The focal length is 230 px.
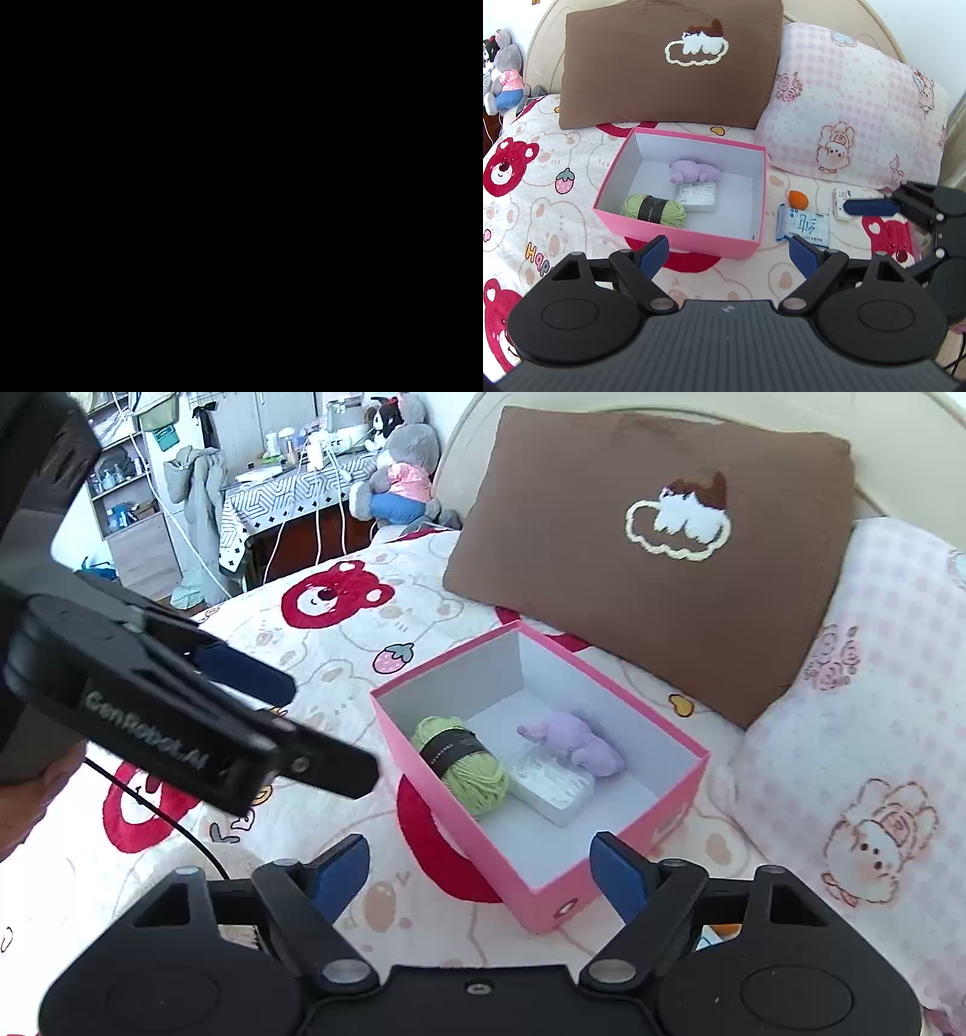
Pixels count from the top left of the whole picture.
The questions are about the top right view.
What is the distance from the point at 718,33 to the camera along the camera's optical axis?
1.403ft

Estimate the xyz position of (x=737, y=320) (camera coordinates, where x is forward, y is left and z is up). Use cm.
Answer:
(5.4, -0.3, -3.7)

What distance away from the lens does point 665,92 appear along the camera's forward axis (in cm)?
52.0

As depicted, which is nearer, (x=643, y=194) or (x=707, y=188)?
(x=643, y=194)

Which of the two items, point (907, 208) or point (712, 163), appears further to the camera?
point (712, 163)

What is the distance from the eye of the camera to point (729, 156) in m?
0.482

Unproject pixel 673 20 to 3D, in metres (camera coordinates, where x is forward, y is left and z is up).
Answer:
(0.430, 0.130, 0.404)

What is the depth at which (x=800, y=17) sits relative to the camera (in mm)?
444

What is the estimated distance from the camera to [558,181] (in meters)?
0.462

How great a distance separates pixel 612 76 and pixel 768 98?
0.416 metres

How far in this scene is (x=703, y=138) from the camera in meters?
0.453

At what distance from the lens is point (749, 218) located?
0.473m

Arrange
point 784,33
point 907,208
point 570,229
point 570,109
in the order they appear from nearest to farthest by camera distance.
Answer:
point 907,208, point 570,229, point 784,33, point 570,109

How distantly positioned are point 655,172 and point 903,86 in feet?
2.275

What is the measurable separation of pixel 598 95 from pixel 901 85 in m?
0.830

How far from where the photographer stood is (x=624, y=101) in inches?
21.02

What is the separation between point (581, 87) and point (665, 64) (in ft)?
0.865
